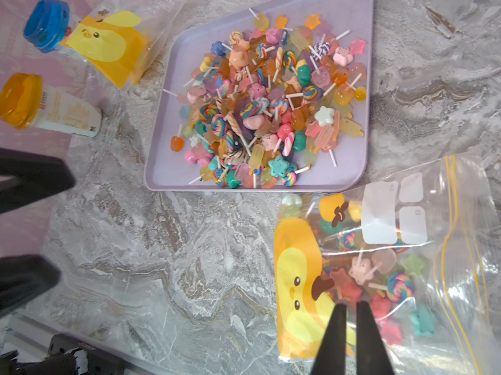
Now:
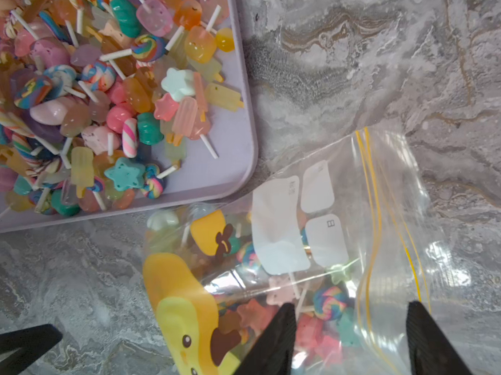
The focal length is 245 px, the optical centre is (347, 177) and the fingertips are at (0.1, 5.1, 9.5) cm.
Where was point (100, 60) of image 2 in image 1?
[282, 97]
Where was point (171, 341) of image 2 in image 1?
[284, 281]
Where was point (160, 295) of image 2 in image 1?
[286, 246]
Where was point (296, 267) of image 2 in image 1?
[386, 240]
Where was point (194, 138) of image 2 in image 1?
[324, 151]
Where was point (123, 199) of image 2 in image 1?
[269, 183]
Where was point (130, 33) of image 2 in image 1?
[303, 84]
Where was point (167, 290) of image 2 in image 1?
[292, 243]
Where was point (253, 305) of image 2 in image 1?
[342, 273]
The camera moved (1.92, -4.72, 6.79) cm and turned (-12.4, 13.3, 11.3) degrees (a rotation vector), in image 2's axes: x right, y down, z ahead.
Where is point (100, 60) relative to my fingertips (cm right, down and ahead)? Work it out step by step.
Same point in image 1: (282, 97)
Lens distortion: small
Without the rotation = (282, 97) rotated by (12.4, -13.3, -11.3) degrees = (181, 44)
Shift in x = 181 - 100 = 81 px
Pixels from centre = 181 - 347 = -166 px
Depth = (focal length × move right - pixels from centre × move ahead) / shift = (245 × 1.92 - (-166) × 6.79) / 81 = (470.4 - (-1127.14)) / 81 = 1597.54 / 81 = 19.7 cm
Right of the camera ≈ -19.9 cm
Down from the camera ≈ -8.8 cm
Offset = (right, down, depth) - fingertips = (-19.9, -8.8, 19.7) - (0.1, 5.1, 9.5) = (-20.0, -13.9, 10.2) cm
Between the fingers? no
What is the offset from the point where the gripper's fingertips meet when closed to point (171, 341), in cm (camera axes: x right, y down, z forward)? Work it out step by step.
Same point in image 1: (284, 281)
Lens distortion: small
Without the rotation = (284, 281) rotated by (12.4, -13.3, -11.3) degrees = (243, 244)
Shift in y = 244 - 341 = -97 px
Pixels from centre = 244 - 177 = 67 px
Depth = (focal length × move down - pixels from centre × move ahead) / shift = (245 × (-4.72) - 67 × 6.79) / (-97) = (-1156.4 - 454.93) / (-97) = -1611.33 / (-97) = 16.6 cm
Right of the camera ≈ -11.9 cm
Down from the camera ≈ 10.4 cm
Offset = (right, down, depth) - fingertips = (-11.9, 10.4, 16.6) - (0.1, 5.1, 9.5) = (-12.0, 5.3, 7.1) cm
Between the fingers? no
